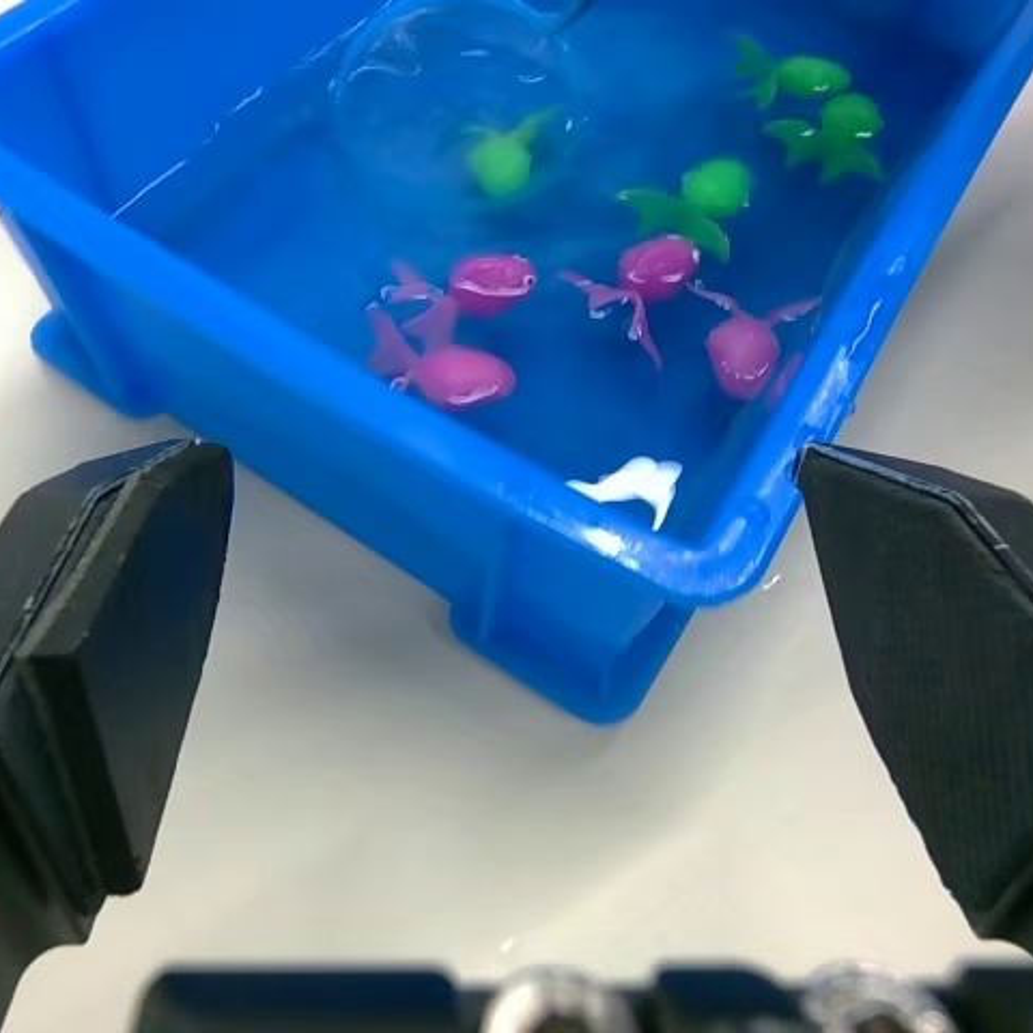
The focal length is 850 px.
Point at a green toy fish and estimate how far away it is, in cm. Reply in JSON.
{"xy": [851, 119], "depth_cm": 24.7}
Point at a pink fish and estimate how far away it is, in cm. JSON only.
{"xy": [745, 349], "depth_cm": 21.1}
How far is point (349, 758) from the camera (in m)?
0.19
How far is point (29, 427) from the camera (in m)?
0.23
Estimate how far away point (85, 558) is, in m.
0.07
